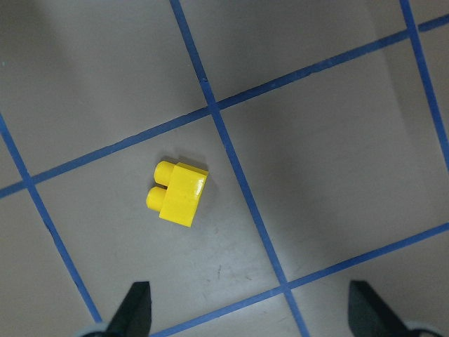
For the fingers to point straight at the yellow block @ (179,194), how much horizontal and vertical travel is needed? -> Left by 3 inches; up by 0 inches
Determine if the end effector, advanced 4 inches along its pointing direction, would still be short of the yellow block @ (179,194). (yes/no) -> Yes
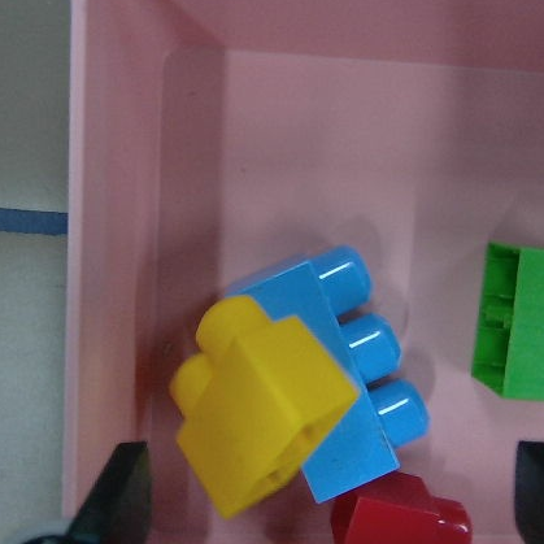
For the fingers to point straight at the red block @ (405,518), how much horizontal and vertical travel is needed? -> Right by 1 inch; down by 3 inches
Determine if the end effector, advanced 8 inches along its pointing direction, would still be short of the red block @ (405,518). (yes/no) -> No
